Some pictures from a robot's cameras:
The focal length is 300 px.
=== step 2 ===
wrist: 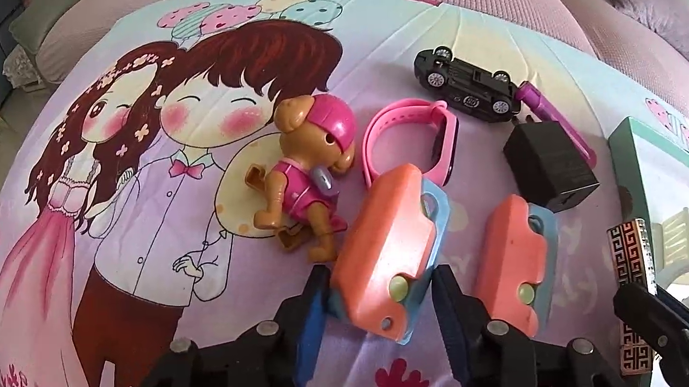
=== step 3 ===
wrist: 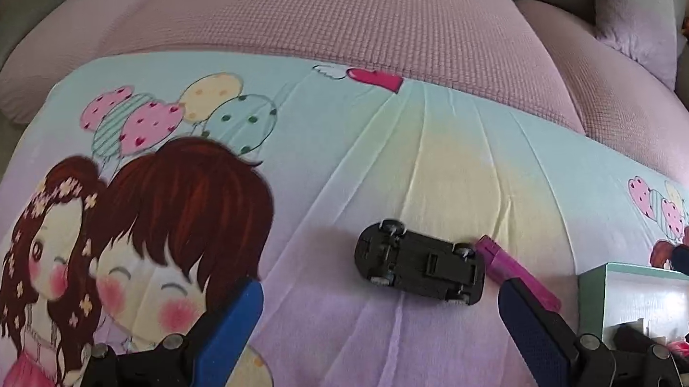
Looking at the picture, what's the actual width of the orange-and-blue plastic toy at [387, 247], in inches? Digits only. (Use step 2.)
1.5
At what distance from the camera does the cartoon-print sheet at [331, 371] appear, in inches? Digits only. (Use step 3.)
5.5
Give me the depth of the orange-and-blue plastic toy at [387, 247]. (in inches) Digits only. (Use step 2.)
4.3
